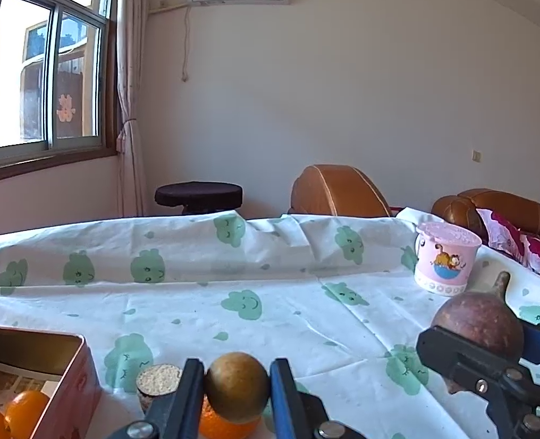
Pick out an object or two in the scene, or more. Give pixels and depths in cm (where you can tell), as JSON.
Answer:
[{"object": "tangerine", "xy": [227, 428]}, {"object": "cut brown chunk", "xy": [158, 386], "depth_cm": 17.6}, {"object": "small round brownish-green fruit", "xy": [236, 387], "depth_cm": 10.0}]

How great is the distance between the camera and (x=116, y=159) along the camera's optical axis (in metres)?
2.198

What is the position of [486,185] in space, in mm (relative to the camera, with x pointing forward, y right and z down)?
(2525, 1995, -420)

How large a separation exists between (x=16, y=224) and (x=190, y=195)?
1.083 m

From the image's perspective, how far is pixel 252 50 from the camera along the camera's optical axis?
2342 millimetres

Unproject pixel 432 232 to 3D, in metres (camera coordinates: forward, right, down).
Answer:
(0.425, 0.233, 0.008)

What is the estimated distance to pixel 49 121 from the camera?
1475 millimetres

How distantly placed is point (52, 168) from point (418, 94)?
2666mm

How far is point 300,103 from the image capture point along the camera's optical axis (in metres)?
2.437

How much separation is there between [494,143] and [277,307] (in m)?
3.073

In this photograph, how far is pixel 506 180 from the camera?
98.63 inches

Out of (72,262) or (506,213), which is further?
(506,213)

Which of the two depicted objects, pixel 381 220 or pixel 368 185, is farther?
pixel 368 185

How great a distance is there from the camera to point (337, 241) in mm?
472

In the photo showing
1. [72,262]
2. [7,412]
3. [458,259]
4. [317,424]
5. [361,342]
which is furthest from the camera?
[458,259]

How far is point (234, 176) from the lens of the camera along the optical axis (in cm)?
256.1

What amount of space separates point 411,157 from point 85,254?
2629 mm

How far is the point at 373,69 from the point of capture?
7.719 feet
